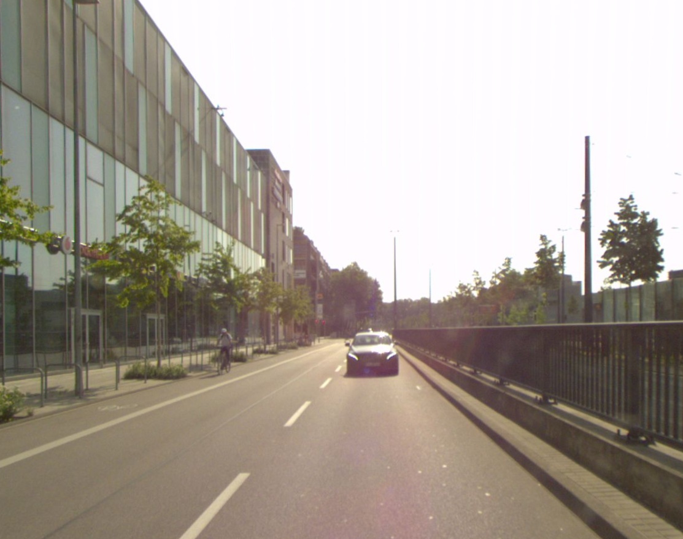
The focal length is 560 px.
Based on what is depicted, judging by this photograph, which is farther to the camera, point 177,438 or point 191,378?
point 191,378

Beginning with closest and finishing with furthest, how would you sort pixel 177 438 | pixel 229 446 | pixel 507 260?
pixel 229 446, pixel 177 438, pixel 507 260

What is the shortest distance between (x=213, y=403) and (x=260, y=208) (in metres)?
44.3

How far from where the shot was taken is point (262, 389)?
16.2m

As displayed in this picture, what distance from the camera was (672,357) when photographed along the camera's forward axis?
12.7 feet

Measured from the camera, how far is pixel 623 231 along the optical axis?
19.4m

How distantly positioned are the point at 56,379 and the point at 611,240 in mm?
19910

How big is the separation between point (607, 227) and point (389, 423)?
14004 mm

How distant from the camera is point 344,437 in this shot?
845cm

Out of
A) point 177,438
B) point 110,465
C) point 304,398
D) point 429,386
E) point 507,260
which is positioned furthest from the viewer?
point 507,260

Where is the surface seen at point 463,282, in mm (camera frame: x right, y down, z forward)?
(13220, 1534, 59370)

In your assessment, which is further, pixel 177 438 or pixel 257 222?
pixel 257 222

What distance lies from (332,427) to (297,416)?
4.99 ft

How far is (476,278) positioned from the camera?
49539 millimetres

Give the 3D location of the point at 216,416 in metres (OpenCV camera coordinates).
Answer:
(-2.45, 2.95, 10.98)

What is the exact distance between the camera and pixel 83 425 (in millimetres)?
10633

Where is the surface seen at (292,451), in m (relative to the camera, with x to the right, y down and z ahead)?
(-0.66, 2.55, 7.63)

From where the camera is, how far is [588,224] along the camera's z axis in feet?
80.5

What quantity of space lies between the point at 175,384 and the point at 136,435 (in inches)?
369

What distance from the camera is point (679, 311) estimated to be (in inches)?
731

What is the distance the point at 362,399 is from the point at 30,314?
12.1 metres

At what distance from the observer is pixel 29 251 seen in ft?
37.3

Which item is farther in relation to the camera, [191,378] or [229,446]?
[191,378]
